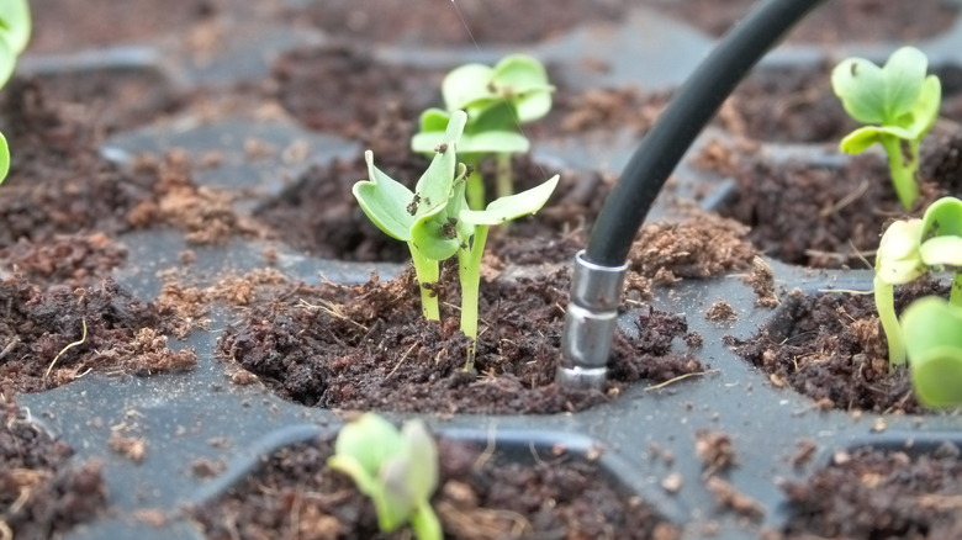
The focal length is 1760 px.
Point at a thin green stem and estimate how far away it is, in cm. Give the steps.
Pixel: (471, 287)
Opposite edges: (466, 370), (475, 226)
Span in the image = √((475 − 466)² + (370 − 226)²) = 144 px
Physical span ≈ 1.4 cm
Distance = focal length × physical span ÷ span in the image = 1760 × 1.4 ÷ 144 = 17.1 cm
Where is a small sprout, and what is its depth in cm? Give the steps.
Pixel: (444, 222)
Opposite edges: (370, 153), (471, 365)
Span in the image = √((471 − 370)² + (365 − 153)²) = 235 px
Physical span ≈ 2.3 cm
Distance = focal length × physical span ÷ span in the image = 1760 × 2.3 ÷ 235 = 17.2 cm
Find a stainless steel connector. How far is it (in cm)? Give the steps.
Pixel: (590, 323)
Opposite edges: (579, 386), (600, 265)
Span in the image = √((600 − 579)² + (386 − 265)²) = 123 px
Physical span ≈ 1.1 cm
Distance = focal length × physical span ÷ span in the image = 1760 × 1.1 ÷ 123 = 15.7 cm
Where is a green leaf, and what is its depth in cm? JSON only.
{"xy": [512, 205], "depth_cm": 16.5}
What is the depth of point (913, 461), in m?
0.157
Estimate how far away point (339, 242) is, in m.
0.220
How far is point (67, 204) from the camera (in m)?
0.219
